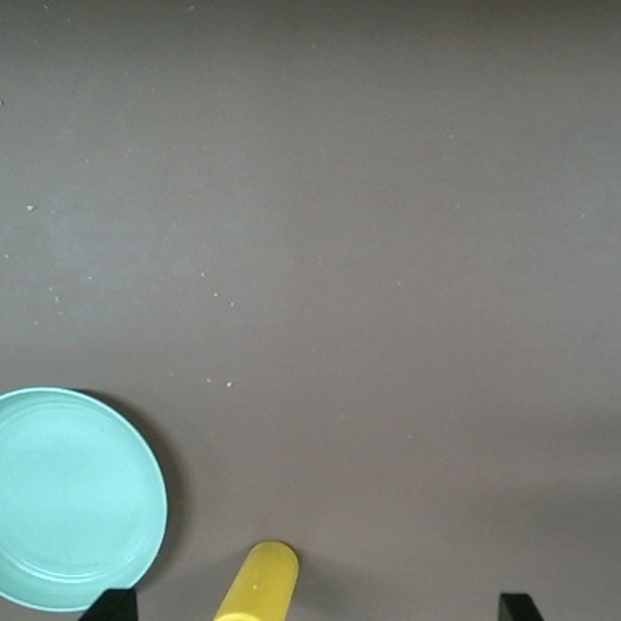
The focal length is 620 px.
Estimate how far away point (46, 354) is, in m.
0.530
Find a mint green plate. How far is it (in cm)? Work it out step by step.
Position in the image: (53, 498)
Opposite edges: (52, 388), (52, 610)
Apparent size = 610 - 388 = 222 px
Real size ≈ 19.7 cm
Depth = focal length · real size / apparent size = 620 · 19.7 / 222 = 55.0 cm
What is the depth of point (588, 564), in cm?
53.7
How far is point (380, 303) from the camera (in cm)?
51.4
